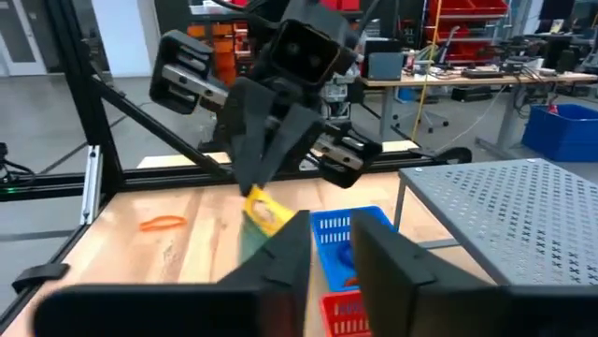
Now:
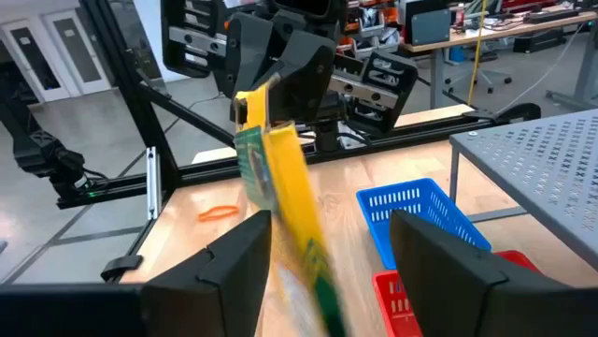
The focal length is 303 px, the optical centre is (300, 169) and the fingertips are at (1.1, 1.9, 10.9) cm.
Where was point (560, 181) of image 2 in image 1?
[486, 219]
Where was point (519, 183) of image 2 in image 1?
[455, 217]
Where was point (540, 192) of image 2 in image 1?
[471, 227]
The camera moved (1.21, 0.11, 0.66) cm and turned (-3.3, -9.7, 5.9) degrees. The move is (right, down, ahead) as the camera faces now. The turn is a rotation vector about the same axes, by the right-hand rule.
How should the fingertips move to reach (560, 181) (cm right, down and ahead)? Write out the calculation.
In image 1: (486, 219)
Lens distortion: small
With the camera's turn undone = (486, 219) rotated by (3.3, 9.7, -5.9) degrees = (568, 182)
Disparity in x = 568 − 560 = 8 px, too small to triangulate
Depth by eye ≈ 26.3 cm
Right of the camera ≈ 22.9 cm
Down from the camera ≈ 1.0 cm
Offset = (right, down, depth) − fingertips = (22.9, 1.0, 26.3) − (1.1, 1.9, 10.9) = (21.8, -0.9, 15.4) cm
If I closed now, would that point be between the fingertips? no
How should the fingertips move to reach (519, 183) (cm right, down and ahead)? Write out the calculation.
In image 1: (455, 217)
Lens distortion: small, but the point shifts too little to triangulate reliably
Depth by eye ≈ 27.1 cm
Right of the camera ≈ 19.9 cm
Down from the camera ≈ 1.2 cm
Offset = (right, down, depth) − fingertips = (19.9, 1.2, 27.1) − (1.1, 1.9, 10.9) = (18.8, -0.7, 16.2) cm
If I closed now, would that point be between the fingertips? no
